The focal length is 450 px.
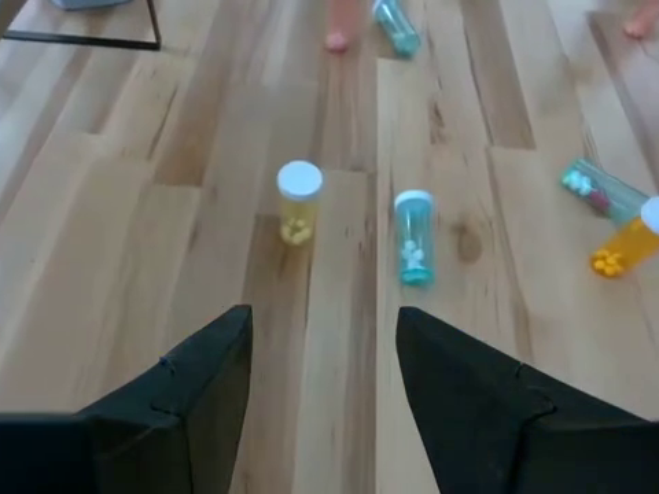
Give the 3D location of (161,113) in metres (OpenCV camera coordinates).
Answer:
(-0.142, -0.113, 0.364)

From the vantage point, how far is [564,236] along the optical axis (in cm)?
33.4

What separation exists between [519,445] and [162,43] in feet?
1.486

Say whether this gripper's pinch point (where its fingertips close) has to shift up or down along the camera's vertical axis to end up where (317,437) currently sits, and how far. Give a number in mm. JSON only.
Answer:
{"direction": "down", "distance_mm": 84}

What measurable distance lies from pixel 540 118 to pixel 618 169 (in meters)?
0.074

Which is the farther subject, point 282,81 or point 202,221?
point 282,81

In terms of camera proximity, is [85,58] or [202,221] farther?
[85,58]

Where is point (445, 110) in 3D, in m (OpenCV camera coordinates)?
(0.099, -0.119, 0.396)

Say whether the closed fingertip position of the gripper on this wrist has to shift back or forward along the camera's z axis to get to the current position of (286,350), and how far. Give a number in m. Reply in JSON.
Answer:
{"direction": "forward", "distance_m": 0.157}

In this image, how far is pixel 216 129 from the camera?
35.9cm

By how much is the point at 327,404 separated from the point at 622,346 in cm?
19.1

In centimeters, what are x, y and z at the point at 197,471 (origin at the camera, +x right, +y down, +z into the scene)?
(-1.8, 3.1, 5.9)

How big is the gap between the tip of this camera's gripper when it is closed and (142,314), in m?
0.199

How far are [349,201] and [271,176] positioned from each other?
0.063 metres

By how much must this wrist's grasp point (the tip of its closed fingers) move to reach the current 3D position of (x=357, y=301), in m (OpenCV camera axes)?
(0.017, 0.015, 0.180)

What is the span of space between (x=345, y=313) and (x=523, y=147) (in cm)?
21.7

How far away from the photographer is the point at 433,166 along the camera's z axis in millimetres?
359

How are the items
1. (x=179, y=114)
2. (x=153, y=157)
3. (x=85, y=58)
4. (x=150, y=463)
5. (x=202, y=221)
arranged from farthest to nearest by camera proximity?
1. (x=85, y=58)
2. (x=179, y=114)
3. (x=153, y=157)
4. (x=202, y=221)
5. (x=150, y=463)

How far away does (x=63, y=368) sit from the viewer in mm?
246

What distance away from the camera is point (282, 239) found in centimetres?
31.0

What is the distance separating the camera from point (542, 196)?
0.352 meters

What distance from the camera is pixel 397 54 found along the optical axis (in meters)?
0.432

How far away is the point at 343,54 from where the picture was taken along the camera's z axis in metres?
0.425

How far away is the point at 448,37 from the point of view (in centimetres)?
45.3

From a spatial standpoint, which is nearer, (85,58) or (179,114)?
(179,114)

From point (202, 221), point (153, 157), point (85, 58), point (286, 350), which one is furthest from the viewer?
point (85, 58)

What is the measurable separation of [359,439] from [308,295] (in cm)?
9.1
